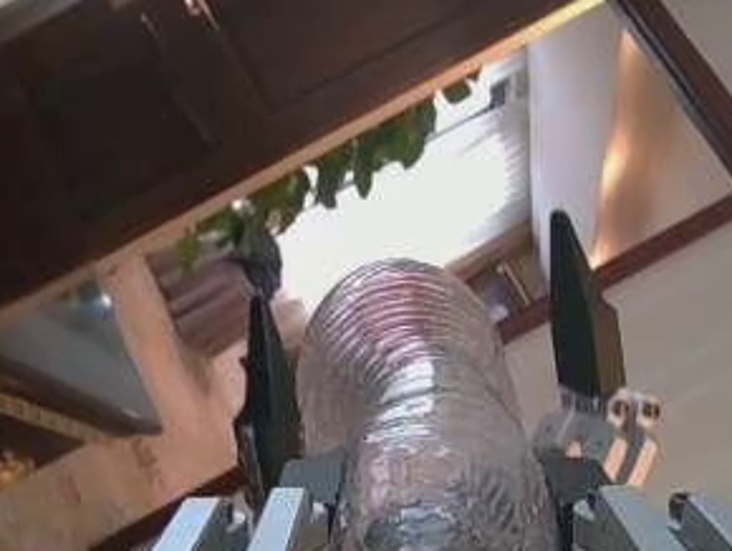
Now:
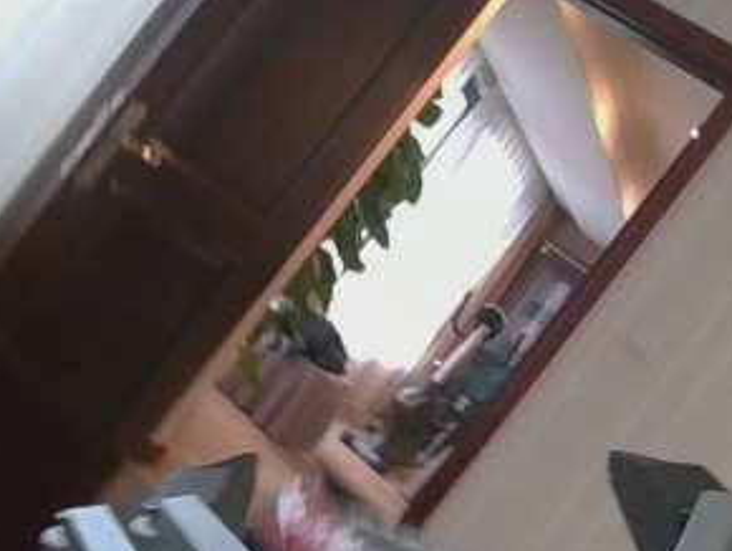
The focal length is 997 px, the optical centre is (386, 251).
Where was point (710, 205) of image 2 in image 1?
[684, 282]
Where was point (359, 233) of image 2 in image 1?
[344, 174]
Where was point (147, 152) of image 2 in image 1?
[189, 0]
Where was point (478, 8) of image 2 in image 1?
[550, 10]
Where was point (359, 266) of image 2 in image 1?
[331, 205]
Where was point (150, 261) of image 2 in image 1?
[144, 107]
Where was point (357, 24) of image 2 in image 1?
out of view
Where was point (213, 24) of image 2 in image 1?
out of view
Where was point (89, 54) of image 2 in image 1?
out of view
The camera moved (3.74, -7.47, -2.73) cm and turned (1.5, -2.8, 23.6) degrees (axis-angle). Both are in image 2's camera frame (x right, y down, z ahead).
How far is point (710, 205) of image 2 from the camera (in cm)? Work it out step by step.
Same point in image 1: (684, 282)
Lens distortion: small
Without the rotation = (684, 282) rotated by (-1.5, 2.8, -23.6) degrees = (729, 174)
Disparity in y = 174 - 205 = -31 px
Pixels from centre = 174 - 251 = -77 px
Depth = (focal length * move down - pixels from centre * move ahead) / disparity = (997 * (-7.47) - (-77) * (-2.73)) / (-31) = (-7447.59 - 210.21) / (-31) = -7657.8 / (-31) = 247.0 cm
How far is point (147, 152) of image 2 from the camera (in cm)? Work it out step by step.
Same point in image 1: (189, 0)
Lens distortion: small
Without the rotation = (189, 0) rotated by (-1.5, 2.8, -23.6) degrees = (162, 118)
Disparity in y = 118 - 152 = -34 px
Pixels from centre = 118 - 251 = -133 px
Depth = (focal length * move down - pixels from centre * move ahead) / disparity = (997 * (-7.47) - (-133) * (-2.73)) / (-34) = (-7447.59 - 363.09) / (-34) = -7810.68 / (-34) = 229.7 cm
